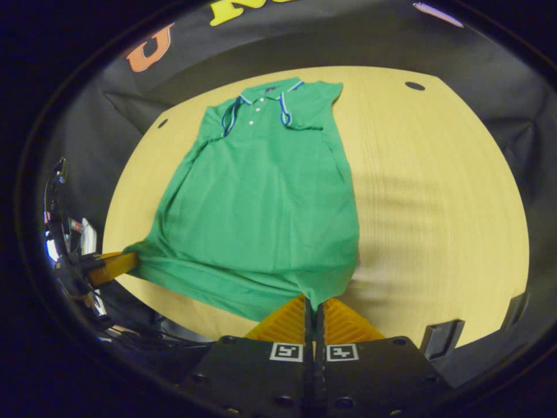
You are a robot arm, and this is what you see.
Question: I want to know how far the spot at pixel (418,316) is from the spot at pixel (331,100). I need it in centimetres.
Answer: ~43.2 cm

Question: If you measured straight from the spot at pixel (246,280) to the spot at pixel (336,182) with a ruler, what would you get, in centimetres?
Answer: ~17.7 cm

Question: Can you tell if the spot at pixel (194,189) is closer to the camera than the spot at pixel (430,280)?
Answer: no

